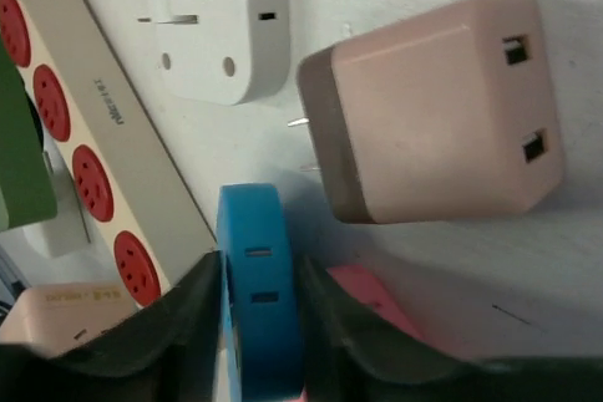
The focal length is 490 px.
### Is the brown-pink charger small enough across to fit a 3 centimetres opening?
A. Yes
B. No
B

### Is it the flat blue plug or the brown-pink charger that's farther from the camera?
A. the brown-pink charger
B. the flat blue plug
B

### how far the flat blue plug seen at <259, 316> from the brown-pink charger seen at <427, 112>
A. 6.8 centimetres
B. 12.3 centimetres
A

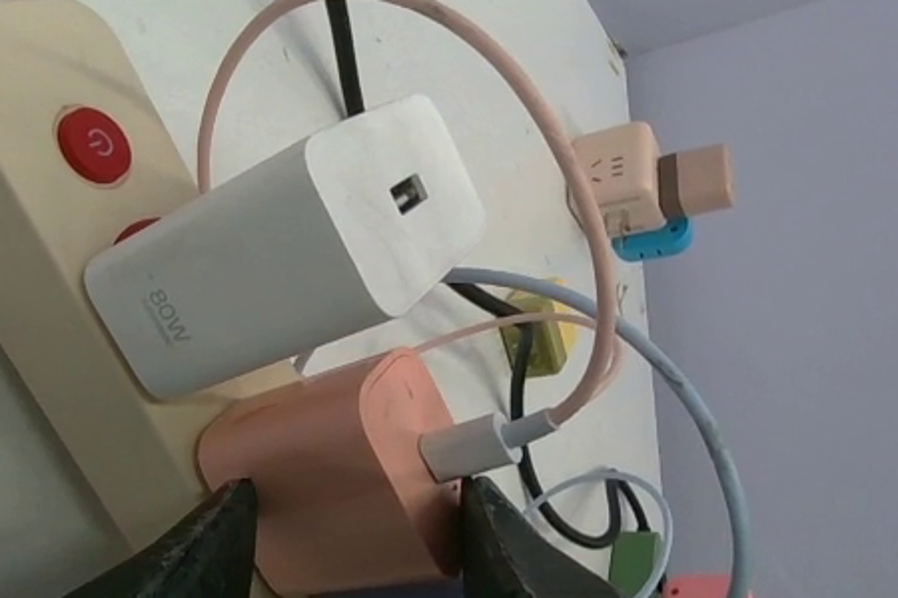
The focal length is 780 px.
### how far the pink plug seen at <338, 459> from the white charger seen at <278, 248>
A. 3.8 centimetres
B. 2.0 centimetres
A

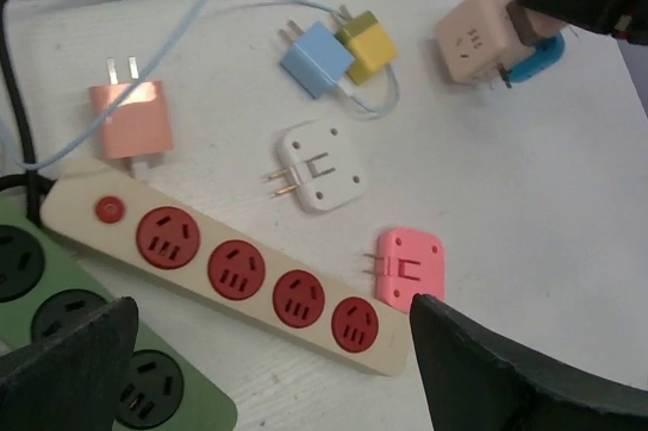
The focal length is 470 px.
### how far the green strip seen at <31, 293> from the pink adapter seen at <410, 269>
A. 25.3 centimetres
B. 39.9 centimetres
A

